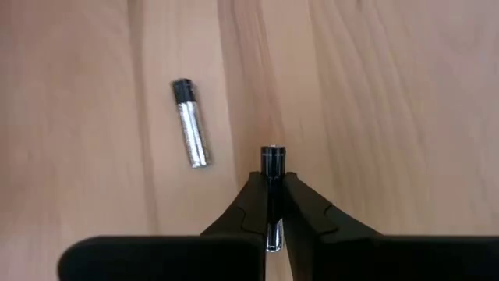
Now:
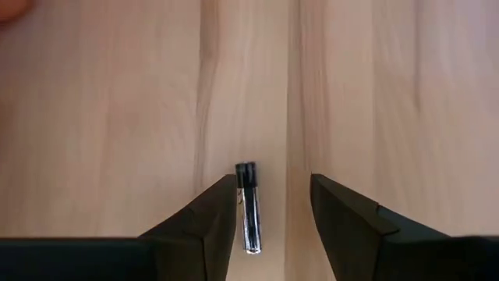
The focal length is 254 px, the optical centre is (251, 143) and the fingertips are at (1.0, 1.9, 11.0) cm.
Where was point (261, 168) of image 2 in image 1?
[198, 85]
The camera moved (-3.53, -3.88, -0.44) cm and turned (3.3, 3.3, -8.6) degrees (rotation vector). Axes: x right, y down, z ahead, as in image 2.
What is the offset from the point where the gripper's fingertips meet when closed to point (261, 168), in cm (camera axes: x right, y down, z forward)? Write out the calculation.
Match in image 1: (198, 85)
Lens distortion: small
With the camera's turn undone = (198, 85) rotated by (-3.3, -3.3, 8.6) degrees = (192, 91)
Shift in y = 91 − 168 = -77 px
Pixels from centre = 91 − 143 = -52 px
Depth = (focal length × move down − pixels from centre × move ahead) ÷ shift = (254 × (-3.88) − (-52) × (-0.44)) ÷ (-77) = (-985.52 − 22.88) ÷ (-77) = -1008.4 ÷ (-77) = 13.1 cm
Right of the camera = (x − centre x) × depth ÷ focal length = (261 − 251) × 13.1 ÷ 254 = 0.5 cm
Down from the camera = (y − centre y) × depth ÷ focal length = (168 − 143) × 13.1 ÷ 254 = 1.3 cm
Offset = (right, down, depth) − fingertips = (0.5, 1.3, 13.1) − (1.0, 1.9, 11.0) = (-0.5, -0.6, 2.1) cm
Between the fingers? no
